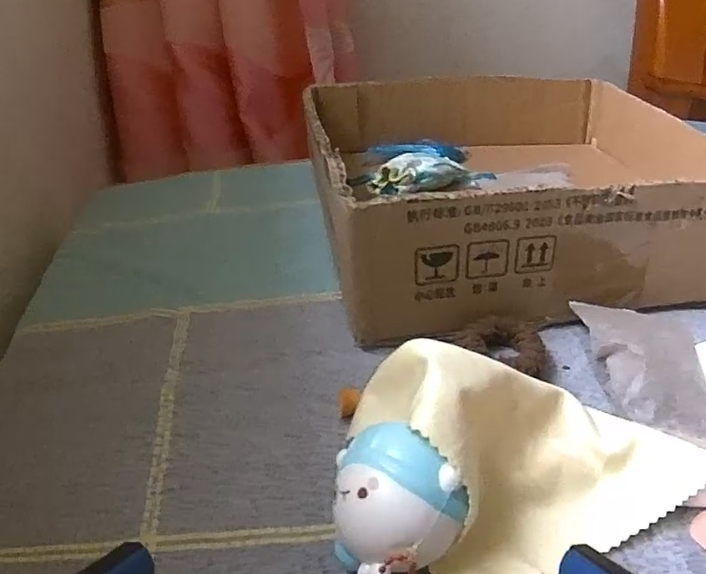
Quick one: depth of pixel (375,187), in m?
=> 0.399
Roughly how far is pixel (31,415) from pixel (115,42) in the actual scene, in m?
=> 0.541
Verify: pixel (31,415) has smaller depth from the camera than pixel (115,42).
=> Yes
